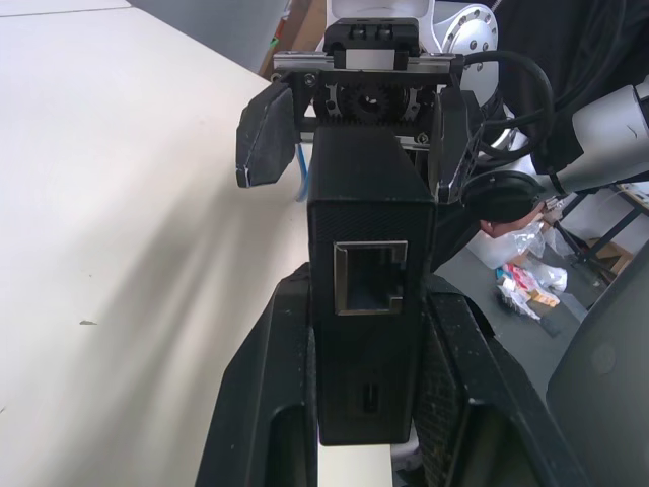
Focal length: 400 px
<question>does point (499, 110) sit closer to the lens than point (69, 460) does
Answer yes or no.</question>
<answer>No</answer>
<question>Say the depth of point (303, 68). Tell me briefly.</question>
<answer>The camera's distance to point (303, 68) comes out to 15.8 cm.</answer>
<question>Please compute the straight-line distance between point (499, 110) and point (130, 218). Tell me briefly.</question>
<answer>Point (499, 110) and point (130, 218) sit about 26.9 cm from each other.</answer>
